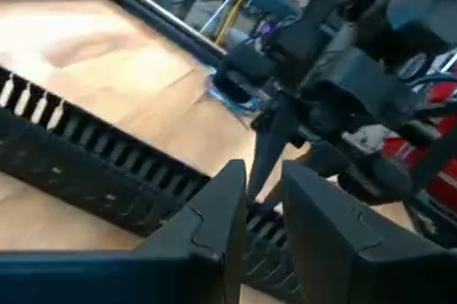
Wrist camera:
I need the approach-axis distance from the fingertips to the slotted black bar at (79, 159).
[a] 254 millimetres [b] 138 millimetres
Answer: b
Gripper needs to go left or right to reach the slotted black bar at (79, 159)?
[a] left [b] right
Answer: a
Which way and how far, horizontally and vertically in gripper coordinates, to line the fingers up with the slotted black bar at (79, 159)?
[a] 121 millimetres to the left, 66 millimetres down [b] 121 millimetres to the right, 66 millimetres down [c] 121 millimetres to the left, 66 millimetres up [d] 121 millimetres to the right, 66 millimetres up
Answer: a
